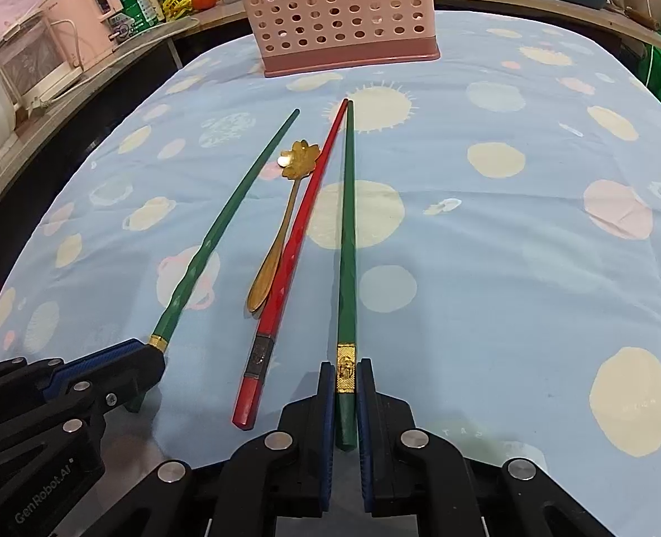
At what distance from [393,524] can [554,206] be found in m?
0.166

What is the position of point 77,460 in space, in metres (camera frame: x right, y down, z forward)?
(-0.074, 0.053, 0.068)

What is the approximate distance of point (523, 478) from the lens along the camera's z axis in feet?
0.182

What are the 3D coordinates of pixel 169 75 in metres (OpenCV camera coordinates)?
(-0.370, -0.445, 0.642)

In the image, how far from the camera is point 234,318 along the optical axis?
0.155 meters

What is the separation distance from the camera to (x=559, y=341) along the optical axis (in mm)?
114

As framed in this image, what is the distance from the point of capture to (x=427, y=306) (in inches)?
5.42

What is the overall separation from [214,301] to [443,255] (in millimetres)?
111

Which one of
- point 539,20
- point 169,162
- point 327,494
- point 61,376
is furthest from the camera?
point 539,20

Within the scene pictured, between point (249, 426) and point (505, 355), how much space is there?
10.3cm

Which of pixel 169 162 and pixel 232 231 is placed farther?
pixel 169 162

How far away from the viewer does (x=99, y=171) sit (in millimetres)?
303

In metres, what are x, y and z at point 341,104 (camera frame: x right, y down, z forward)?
(0.007, -0.129, 0.249)

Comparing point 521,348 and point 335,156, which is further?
point 335,156

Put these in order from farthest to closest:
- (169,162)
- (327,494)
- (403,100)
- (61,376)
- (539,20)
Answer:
(539,20) → (169,162) → (403,100) → (61,376) → (327,494)

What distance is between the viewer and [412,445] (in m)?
0.070

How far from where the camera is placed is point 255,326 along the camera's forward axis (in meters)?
0.150

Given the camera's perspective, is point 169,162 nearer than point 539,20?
Yes

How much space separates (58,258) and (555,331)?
34.4 centimetres

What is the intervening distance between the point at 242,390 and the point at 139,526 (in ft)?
0.273

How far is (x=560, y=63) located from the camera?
0.261m

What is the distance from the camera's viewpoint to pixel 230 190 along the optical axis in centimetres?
21.5

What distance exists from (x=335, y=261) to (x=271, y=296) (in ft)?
0.111
